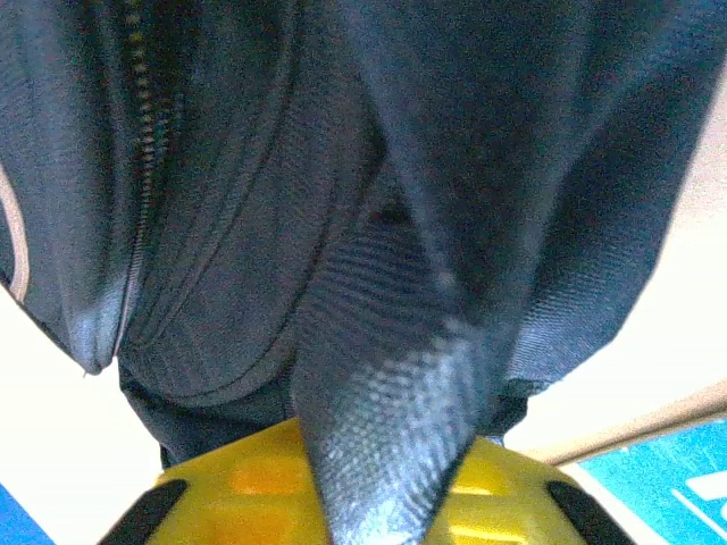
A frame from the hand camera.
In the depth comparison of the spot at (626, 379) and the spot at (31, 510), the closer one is the spot at (626, 379).
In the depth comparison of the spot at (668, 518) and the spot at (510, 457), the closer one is the spot at (510, 457).
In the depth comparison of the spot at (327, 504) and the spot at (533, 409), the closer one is the spot at (327, 504).
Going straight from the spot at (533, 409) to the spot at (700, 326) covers 5.4 cm.
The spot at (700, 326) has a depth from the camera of 9.4 cm.
